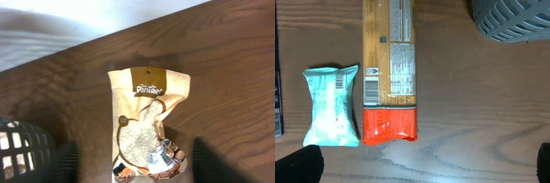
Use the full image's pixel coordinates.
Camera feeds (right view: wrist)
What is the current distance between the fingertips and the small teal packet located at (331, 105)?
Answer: 25.9 centimetres
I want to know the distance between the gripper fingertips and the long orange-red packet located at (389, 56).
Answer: 24.0 centimetres
